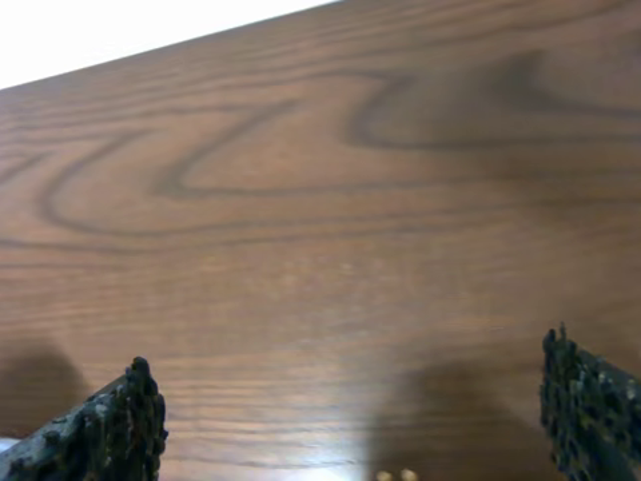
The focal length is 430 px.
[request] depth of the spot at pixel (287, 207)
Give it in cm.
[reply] 28 centimeters.
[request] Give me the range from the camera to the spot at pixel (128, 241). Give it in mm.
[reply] 306 millimeters.
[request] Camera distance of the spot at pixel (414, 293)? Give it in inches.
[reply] 10 inches.
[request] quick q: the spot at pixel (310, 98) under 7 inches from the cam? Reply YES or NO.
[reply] NO.
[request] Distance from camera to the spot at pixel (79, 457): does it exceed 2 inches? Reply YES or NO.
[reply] YES.
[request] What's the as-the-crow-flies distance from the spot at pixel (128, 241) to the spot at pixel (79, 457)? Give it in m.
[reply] 0.26 meters.
